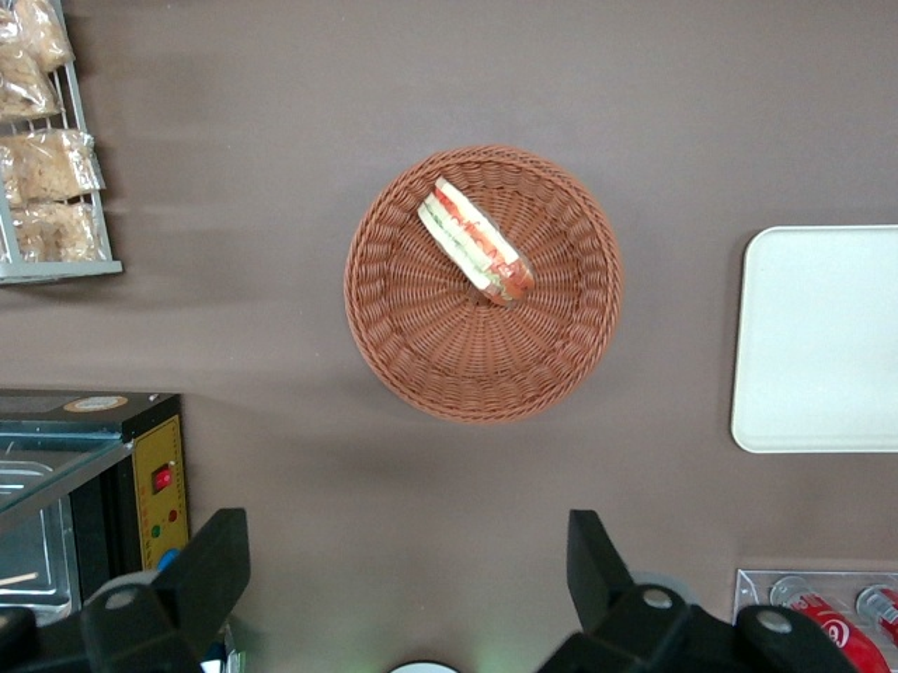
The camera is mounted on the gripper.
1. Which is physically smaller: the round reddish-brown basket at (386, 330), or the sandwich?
the sandwich
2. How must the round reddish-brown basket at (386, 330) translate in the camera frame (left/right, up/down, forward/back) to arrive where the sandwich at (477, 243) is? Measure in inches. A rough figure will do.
right 4 inches, up 3 inches, back 4 inches
